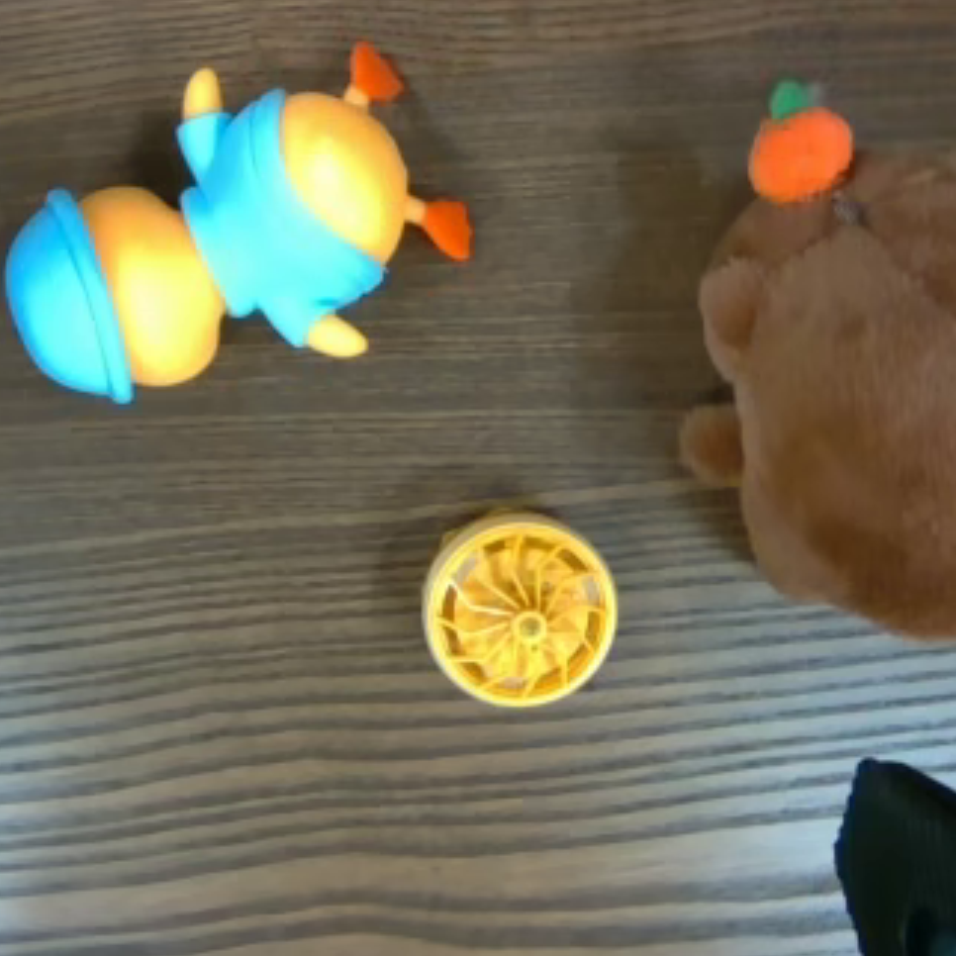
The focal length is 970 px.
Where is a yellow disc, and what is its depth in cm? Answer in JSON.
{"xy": [518, 610], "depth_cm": 25.0}
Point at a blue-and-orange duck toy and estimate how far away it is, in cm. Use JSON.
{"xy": [212, 233], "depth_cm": 23.2}
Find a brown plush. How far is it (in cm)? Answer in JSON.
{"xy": [945, 411], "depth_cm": 18.7}
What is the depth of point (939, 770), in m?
0.28
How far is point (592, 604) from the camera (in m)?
0.25
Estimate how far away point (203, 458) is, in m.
0.27
